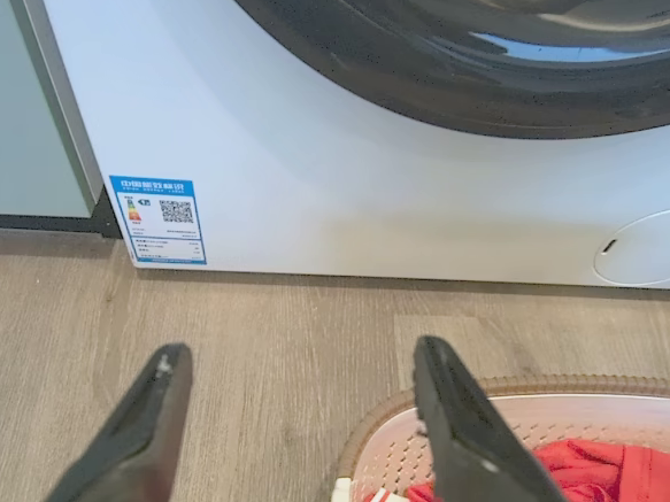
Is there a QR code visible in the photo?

Yes, there is.

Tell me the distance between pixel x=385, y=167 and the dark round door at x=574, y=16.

Best guess: 16.4 centimetres.

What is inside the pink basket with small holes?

Red fabric, which looks like clothing, is in the basket.

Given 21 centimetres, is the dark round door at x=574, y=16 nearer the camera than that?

No

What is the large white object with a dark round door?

It is a front-loading washing machine.

